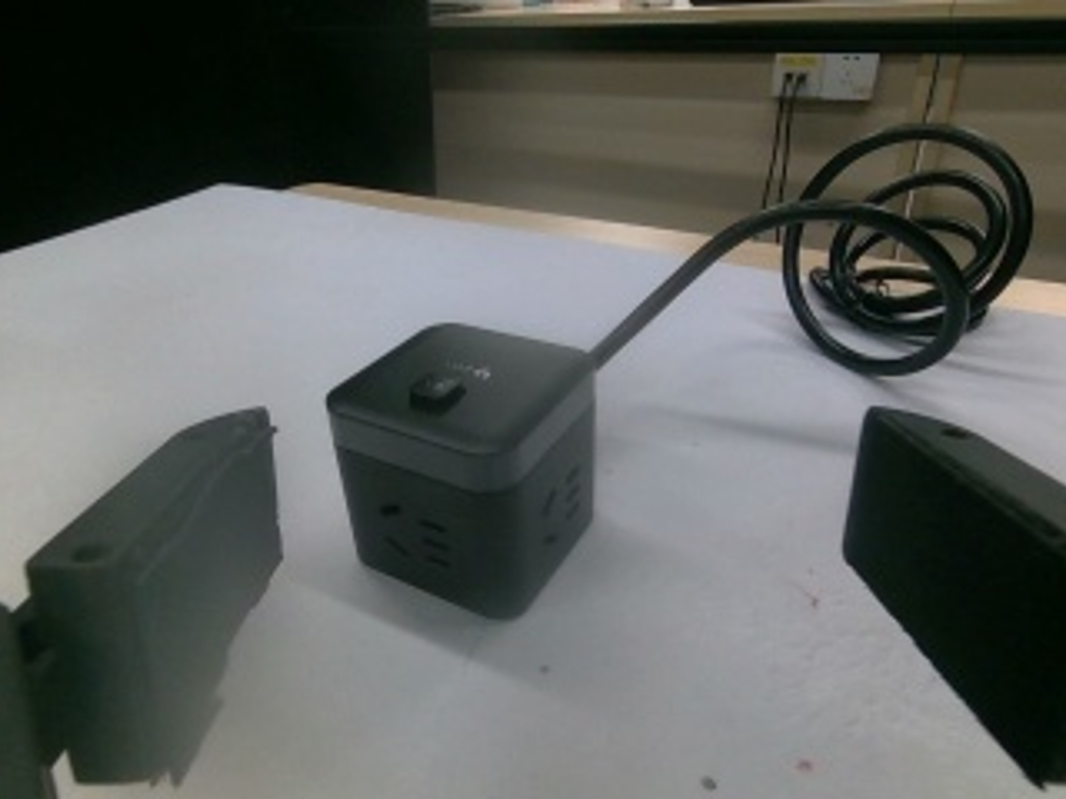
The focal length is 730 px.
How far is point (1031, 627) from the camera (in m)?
0.068
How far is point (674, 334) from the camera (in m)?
0.339
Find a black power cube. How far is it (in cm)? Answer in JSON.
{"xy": [461, 417], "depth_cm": 18.1}
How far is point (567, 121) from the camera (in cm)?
155.9
